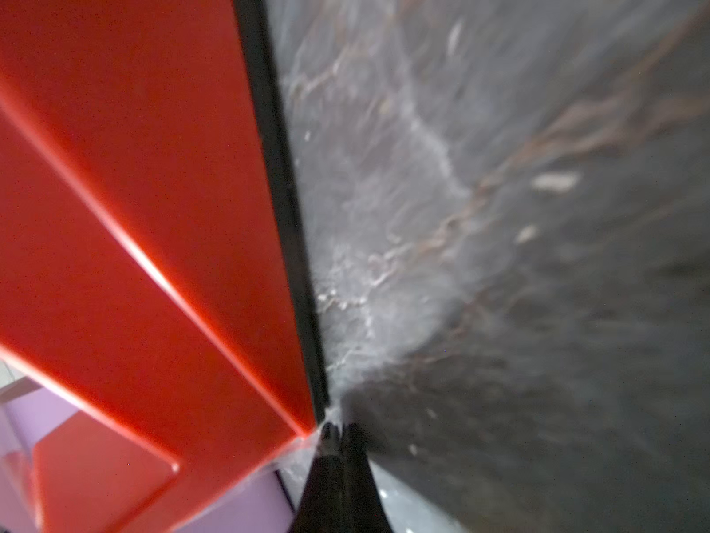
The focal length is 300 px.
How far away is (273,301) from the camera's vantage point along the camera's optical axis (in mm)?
73

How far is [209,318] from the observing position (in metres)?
0.062

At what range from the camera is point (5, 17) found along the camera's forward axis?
3.6 cm

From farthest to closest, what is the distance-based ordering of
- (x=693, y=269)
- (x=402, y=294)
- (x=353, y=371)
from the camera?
(x=353, y=371), (x=402, y=294), (x=693, y=269)

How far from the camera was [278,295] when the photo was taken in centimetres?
7.3

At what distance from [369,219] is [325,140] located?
0.70 inches

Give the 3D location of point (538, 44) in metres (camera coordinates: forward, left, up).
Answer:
(0.035, -0.021, 0.024)

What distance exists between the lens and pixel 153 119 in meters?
0.048

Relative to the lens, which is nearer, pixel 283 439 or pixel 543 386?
pixel 543 386

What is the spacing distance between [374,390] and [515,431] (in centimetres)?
3.4

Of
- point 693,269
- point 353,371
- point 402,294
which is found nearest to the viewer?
point 693,269

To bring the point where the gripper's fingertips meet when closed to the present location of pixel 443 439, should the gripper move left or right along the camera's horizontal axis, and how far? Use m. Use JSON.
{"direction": "right", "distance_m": 0.025}

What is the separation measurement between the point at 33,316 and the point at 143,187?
0.024m

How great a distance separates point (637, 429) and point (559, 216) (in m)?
0.030

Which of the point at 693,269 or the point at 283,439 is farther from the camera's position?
the point at 283,439

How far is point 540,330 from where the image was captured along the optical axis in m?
0.046

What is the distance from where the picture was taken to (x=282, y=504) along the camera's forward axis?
0.170 meters

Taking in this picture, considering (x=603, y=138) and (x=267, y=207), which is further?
(x=267, y=207)

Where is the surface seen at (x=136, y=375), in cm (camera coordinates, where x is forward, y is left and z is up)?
(5.5, 4.2, -2.0)

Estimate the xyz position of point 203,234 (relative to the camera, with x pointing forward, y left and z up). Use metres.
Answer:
(0.057, 0.030, 0.006)

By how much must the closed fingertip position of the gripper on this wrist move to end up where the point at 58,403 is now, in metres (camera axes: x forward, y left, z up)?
(0.012, 0.106, 0.003)

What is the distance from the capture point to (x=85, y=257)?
46 mm

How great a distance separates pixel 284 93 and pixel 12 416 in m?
0.150

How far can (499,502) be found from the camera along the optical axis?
64mm

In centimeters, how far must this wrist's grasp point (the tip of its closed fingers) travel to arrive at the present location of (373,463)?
1.3

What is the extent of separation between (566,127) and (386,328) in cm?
4.7
